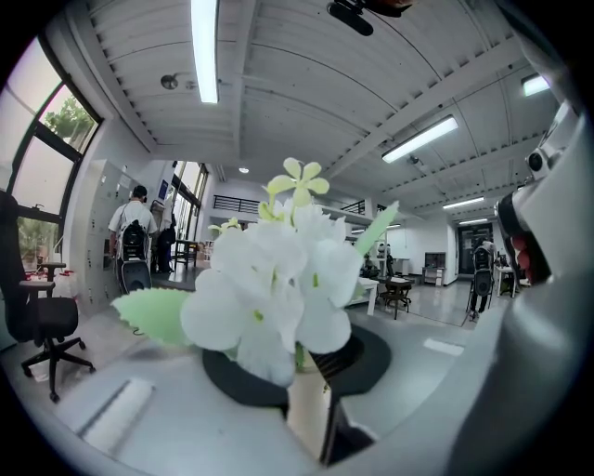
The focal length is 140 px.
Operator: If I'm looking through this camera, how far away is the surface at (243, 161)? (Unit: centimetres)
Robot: Seen from the camera, the surface at (243, 161) lies at a depth of 245.6 centimetres.
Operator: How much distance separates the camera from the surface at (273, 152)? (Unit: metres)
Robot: Measured from the camera, the surface at (273, 152) is 2.460 metres away.
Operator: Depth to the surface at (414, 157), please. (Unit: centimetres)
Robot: From the viewpoint of this photo, the surface at (414, 157) is 157.5 centimetres away.
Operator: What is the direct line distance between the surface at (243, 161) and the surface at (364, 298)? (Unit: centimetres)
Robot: Measured in 3D, the distance from the surface at (243, 161) to the surface at (364, 298) is 353.7 centimetres.
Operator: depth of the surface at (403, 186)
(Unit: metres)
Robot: In camera coordinates, the surface at (403, 186) has a depth of 2.940 metres.
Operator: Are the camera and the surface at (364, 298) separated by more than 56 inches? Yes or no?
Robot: Yes.
